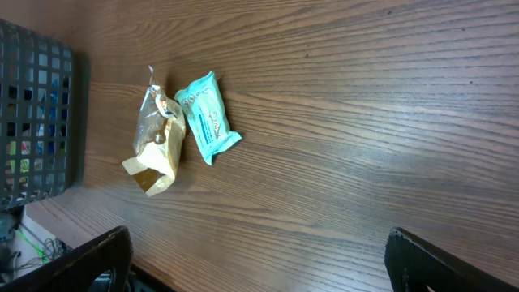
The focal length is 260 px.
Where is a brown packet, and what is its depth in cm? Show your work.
Location: (152, 167)
Endpoints: (137, 128), (182, 140)
Apparent size = √((182 - 137)² + (140 - 128)²) = 47 px
Real size ≈ 6.9 cm
Depth = focal length · real size / apparent size = 260 · 6.9 / 47 = 38.2 cm
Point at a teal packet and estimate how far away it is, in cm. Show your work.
Location: (199, 98)
Endpoints: (192, 82), (225, 150)
Apparent size = √((225 - 192)² + (150 - 82)²) = 76 px
Real size ≈ 12.1 cm
Depth = focal length · real size / apparent size = 260 · 12.1 / 76 = 41.4 cm
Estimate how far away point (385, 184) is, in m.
0.30
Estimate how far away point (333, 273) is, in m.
0.34
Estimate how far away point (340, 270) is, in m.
0.33
